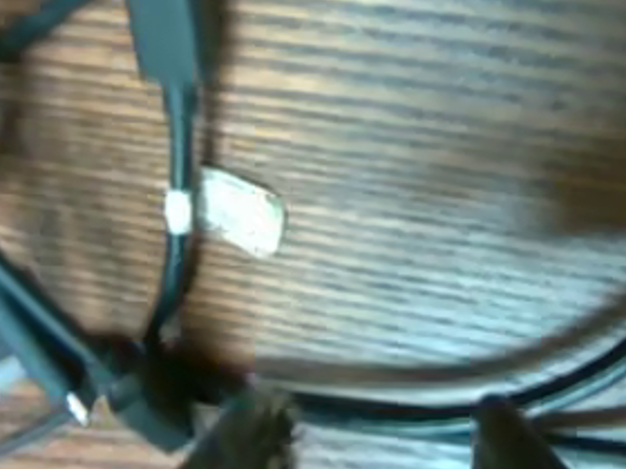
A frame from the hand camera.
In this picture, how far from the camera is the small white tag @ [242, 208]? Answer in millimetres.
133 millimetres
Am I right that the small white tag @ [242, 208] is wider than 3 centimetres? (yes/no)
No
